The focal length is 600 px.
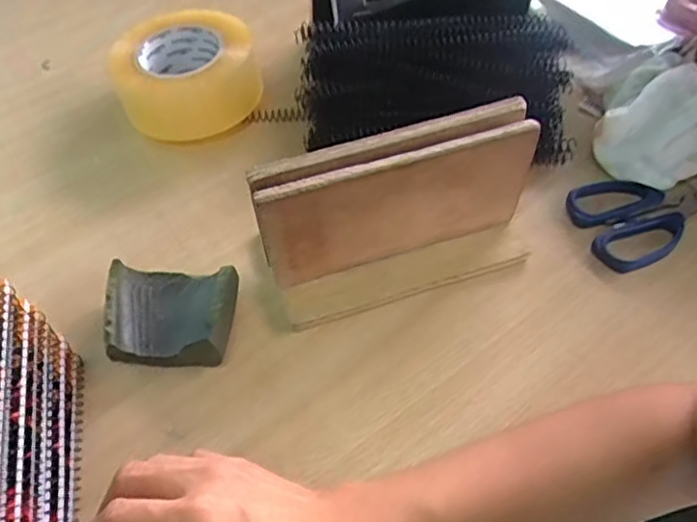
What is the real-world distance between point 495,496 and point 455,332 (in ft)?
0.49

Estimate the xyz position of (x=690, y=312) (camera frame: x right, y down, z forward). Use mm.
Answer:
(261, 39, 452)

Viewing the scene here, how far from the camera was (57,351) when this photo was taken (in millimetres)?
403

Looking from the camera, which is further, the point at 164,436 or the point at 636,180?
the point at 636,180

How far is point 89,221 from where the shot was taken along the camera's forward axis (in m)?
0.50

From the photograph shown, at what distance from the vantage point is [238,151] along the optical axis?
541 mm

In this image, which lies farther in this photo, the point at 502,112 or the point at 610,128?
the point at 610,128

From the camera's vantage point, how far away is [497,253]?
18.15 inches

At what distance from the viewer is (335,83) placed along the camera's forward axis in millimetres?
515

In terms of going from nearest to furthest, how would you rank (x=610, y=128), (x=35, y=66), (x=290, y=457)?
(x=290, y=457), (x=610, y=128), (x=35, y=66)

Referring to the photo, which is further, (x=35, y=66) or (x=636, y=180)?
(x=35, y=66)

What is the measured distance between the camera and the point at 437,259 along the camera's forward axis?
453mm

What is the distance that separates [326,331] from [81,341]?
177mm

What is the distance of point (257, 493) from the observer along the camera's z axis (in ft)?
0.94

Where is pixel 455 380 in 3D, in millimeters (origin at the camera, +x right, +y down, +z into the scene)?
(75, 84, 417)

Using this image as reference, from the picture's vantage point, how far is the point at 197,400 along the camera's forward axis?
415 mm

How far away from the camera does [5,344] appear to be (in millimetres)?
342

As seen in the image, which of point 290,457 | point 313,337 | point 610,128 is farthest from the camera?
point 610,128

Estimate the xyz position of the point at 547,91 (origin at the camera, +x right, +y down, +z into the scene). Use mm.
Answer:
(177, -152, 530)

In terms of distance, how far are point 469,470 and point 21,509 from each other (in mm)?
236

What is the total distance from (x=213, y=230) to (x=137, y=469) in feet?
0.77

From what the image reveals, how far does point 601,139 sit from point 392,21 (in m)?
0.20

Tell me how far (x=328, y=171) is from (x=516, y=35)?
0.818 ft
